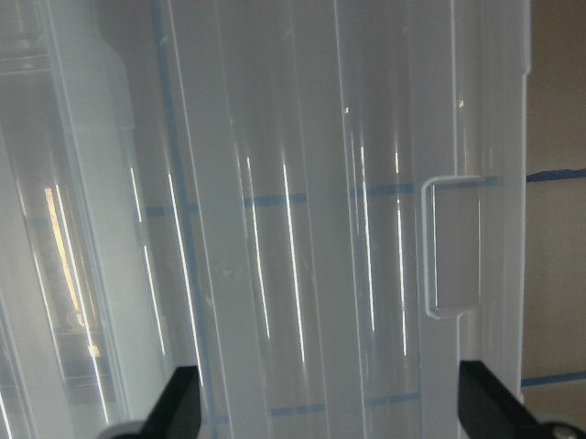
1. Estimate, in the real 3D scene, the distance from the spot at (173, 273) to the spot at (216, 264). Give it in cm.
4 cm
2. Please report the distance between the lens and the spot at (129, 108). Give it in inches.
16 in
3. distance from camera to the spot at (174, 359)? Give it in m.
0.45 m
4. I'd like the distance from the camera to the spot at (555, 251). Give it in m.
0.46 m
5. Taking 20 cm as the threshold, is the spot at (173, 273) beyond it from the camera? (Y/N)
Y
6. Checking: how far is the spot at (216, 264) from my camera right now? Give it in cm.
43 cm
